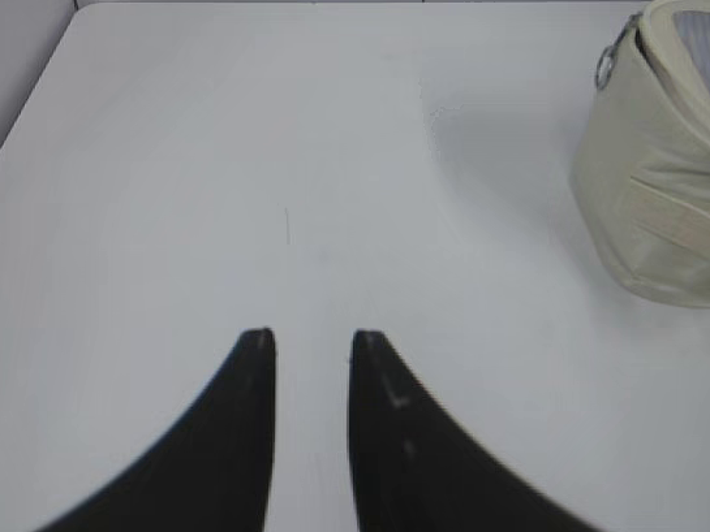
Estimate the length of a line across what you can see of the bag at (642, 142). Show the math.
Actual size ≈ 18.0 cm
Edge pixels: (642, 11), (642, 297)
Size in the image = 297 - 11 = 286 px
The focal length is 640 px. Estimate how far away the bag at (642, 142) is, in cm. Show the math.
Depth = focal length × actual size / size in the image = 640 × 18.0 / 286 = 40.3 cm
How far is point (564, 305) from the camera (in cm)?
41.2
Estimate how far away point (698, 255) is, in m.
0.386
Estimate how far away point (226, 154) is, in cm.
51.6
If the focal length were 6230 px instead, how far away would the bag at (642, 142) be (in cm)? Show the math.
Depth = focal length × actual size / size in the image = 6230 × 18.0 / 286 = 392.1 cm
